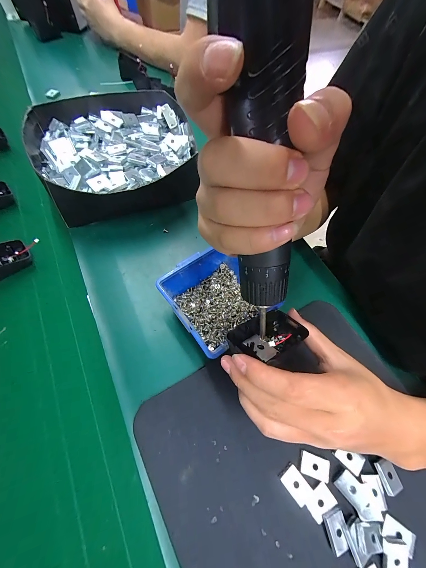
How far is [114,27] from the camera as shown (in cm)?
60.4

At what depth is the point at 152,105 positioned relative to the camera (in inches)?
15.94

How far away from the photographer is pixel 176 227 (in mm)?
369

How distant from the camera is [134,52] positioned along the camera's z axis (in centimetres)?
59.8

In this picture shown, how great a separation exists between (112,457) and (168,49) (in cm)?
86.2

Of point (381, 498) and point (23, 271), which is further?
point (23, 271)

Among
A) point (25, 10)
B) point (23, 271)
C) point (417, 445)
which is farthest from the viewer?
point (25, 10)

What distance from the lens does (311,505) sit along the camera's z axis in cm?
21.2

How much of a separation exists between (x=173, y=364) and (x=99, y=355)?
4.48 inches

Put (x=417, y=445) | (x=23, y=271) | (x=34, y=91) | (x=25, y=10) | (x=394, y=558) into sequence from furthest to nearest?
(x=25, y=10) → (x=34, y=91) → (x=23, y=271) → (x=394, y=558) → (x=417, y=445)

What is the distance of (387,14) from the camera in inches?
7.16

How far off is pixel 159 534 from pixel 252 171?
0.309m

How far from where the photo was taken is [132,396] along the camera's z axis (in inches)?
9.82

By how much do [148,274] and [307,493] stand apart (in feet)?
1.028

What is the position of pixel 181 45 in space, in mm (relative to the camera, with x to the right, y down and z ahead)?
(-83, -629, 570)

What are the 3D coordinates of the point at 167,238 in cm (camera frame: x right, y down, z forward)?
(-7.5, -7.6, 35.8)

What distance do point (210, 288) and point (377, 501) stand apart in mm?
285

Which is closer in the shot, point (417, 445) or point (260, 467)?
point (417, 445)

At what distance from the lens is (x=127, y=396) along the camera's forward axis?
24.9 centimetres

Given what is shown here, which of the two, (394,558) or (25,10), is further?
(25,10)

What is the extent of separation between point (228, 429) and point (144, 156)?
1.314 feet

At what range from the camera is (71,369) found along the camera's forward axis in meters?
0.287

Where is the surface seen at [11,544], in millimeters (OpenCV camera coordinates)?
(-229, 296, 246)
